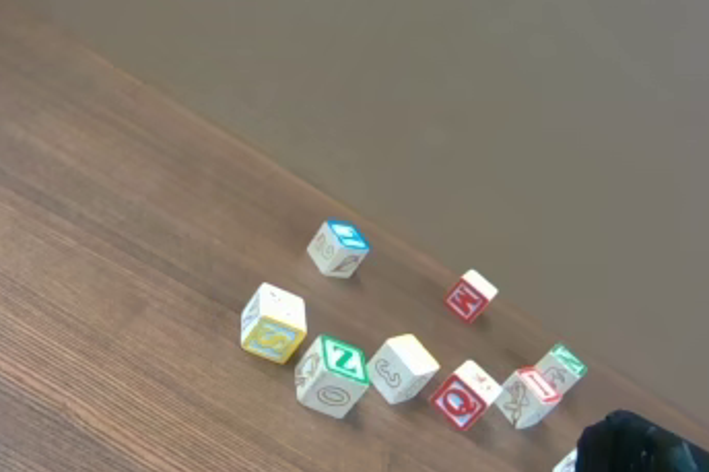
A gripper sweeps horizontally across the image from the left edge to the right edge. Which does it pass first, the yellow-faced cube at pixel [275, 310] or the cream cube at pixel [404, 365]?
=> the yellow-faced cube
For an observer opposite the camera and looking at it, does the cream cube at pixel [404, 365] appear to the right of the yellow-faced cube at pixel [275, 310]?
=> no
